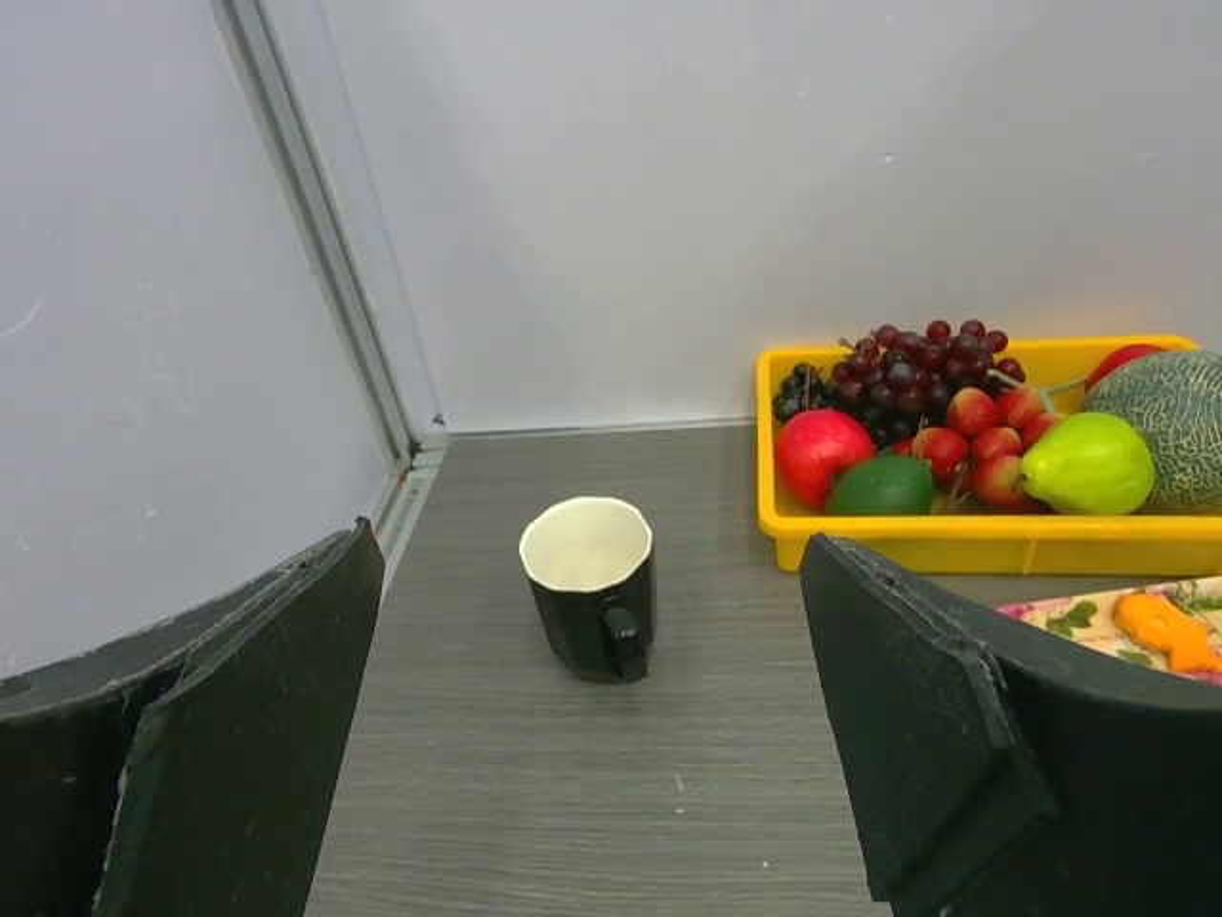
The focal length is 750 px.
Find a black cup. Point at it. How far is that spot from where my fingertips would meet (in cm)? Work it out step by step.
Where the fingertips would meet: at (596, 554), depth ≈ 14.9 cm
Black cup: at (587, 553), depth ≈ 50.9 cm
Ahead = object depth - fingertip depth = 50.9 - 14.9 = 36.0 cm
Right of the fingertips ≈ -1.4 cm
Down from the fingertips ≈ 4.3 cm
Distance = √(ahead² + right² + down²) = √(36.0² + (-1.4)² + 4.3²) = 36.3 cm
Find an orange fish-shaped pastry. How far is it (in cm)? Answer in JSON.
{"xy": [1156, 625], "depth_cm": 47.0}
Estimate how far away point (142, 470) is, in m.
0.46
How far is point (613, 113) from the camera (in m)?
0.60
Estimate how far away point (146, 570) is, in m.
0.46
